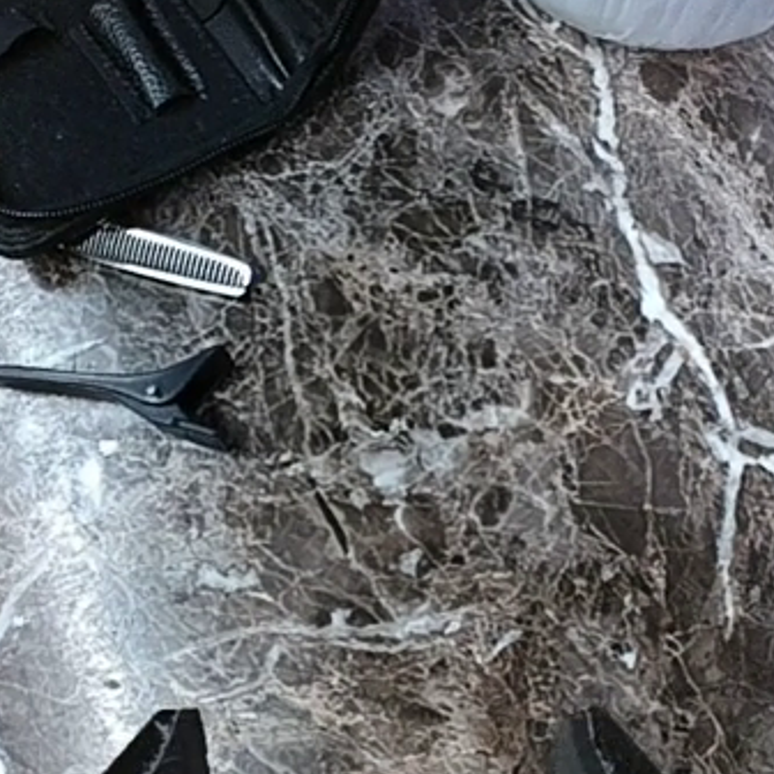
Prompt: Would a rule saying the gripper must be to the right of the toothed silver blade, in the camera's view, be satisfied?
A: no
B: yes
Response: B: yes

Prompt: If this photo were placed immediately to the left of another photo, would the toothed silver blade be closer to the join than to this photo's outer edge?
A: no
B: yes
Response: A: no

